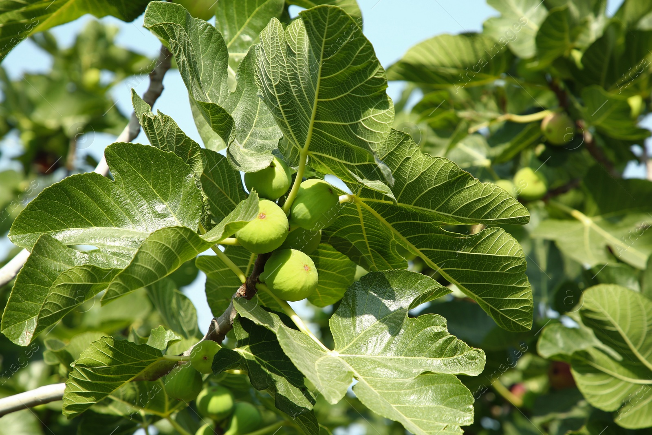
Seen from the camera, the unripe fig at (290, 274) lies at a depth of 0.543 metres.
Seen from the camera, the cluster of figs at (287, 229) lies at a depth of 0.545 metres.
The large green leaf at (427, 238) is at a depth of 0.583 metres.
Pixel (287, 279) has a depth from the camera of 0.543 metres.
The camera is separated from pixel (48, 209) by 0.535 metres.
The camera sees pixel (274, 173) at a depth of 0.551 metres.
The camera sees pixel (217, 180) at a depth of 0.586 metres.
